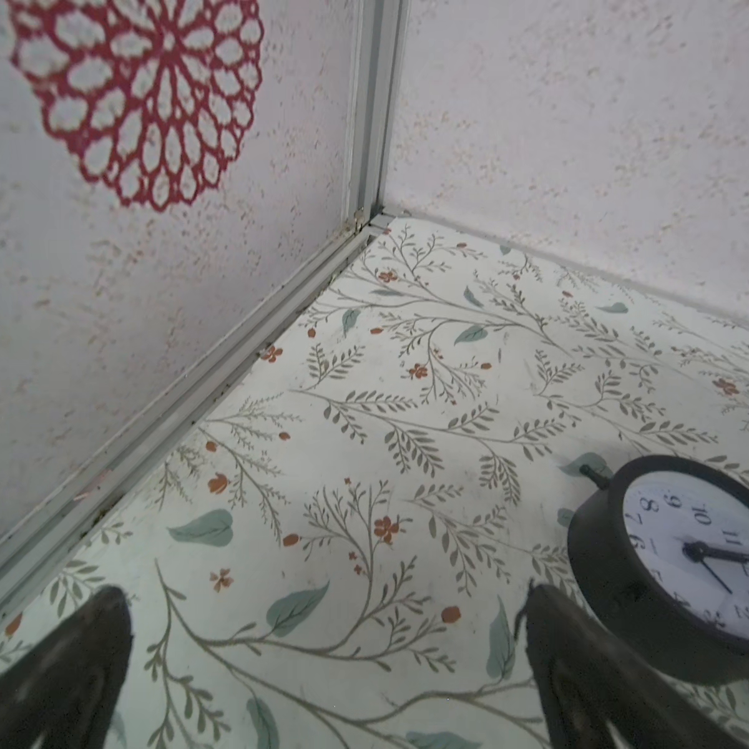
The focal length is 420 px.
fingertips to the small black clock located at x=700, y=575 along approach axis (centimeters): 6.1
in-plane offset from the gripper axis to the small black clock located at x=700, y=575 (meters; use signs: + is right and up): [0.160, -0.067]
